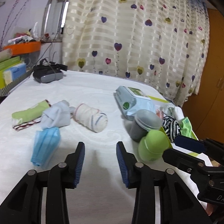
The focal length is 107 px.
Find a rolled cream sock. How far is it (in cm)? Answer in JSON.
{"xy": [91, 119], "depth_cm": 22.7}
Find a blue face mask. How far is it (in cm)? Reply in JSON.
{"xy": [46, 146], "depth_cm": 15.6}
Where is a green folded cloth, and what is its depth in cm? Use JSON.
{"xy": [29, 114], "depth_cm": 20.5}
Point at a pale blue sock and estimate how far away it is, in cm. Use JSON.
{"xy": [56, 116], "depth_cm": 20.0}
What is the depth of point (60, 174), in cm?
6.5
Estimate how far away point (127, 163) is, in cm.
8.1
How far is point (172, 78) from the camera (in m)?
0.793
